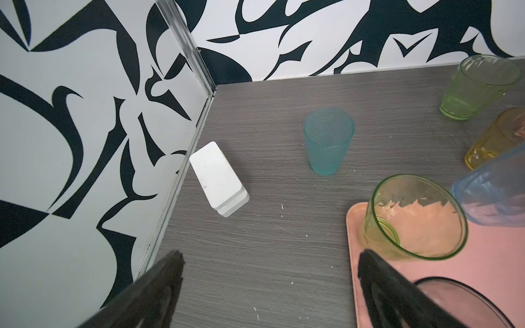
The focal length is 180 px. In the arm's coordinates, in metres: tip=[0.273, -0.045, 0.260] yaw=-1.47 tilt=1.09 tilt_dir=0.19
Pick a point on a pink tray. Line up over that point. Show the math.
Pink tray: at (487, 265)
Going straight down, the gripper lands at: (295, 285)
Error right in the image ≈ 0.276 m
Error up in the image ≈ 0.016 m
Image right, in the arm's axes = (cos(yaw), sin(yaw)) = (cos(-1.47), sin(-1.47)) = (0.101, -0.995)
Image up, in the arm's axes = (-sin(yaw), cos(yaw)) = (0.995, 0.101)
Move = error right × image right + error up × image up = 0.276 × (0.101, -0.995) + 0.016 × (0.995, 0.101) = (0.044, -0.273) m
New position = tip + move = (0.273, -0.045) + (0.044, -0.273) = (0.317, -0.318) m
Length of the move = √(0.044² + (-0.273)²) = 0.277 m
Lined up already (within 0.02 m)? 0.277 ≥ 0.02, so no
